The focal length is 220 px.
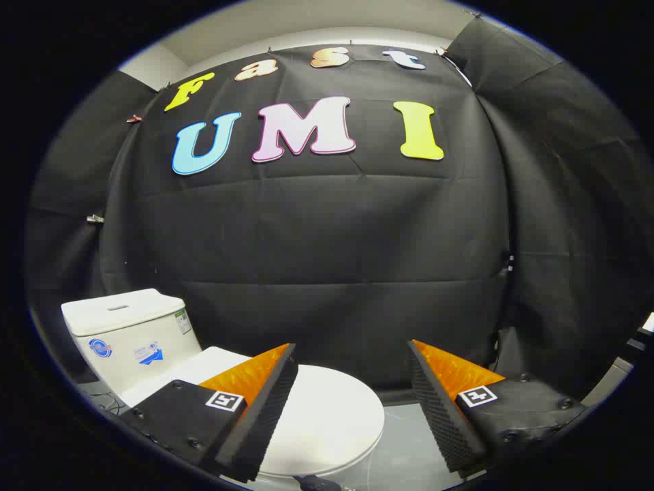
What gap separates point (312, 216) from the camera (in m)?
0.693

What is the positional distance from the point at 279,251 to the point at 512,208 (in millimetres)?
856

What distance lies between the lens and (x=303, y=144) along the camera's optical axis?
27.58 inches

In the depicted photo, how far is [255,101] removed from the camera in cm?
72.5

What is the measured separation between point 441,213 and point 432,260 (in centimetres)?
18.1

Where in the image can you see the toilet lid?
(325, 416)

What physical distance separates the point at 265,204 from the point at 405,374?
85.2 centimetres

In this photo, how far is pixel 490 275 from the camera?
0.636 m

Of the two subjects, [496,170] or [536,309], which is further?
[496,170]

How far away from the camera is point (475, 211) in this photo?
642mm

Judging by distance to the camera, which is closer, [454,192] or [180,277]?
[454,192]

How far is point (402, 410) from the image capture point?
54.8 cm

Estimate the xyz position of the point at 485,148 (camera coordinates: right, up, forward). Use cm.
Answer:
(59.7, 44.9, 62.7)

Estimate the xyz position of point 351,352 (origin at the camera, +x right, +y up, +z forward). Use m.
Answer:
(0.076, -0.412, 0.670)

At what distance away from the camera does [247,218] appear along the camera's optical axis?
71.0cm

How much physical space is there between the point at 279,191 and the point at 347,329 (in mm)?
558

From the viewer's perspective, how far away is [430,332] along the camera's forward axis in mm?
653
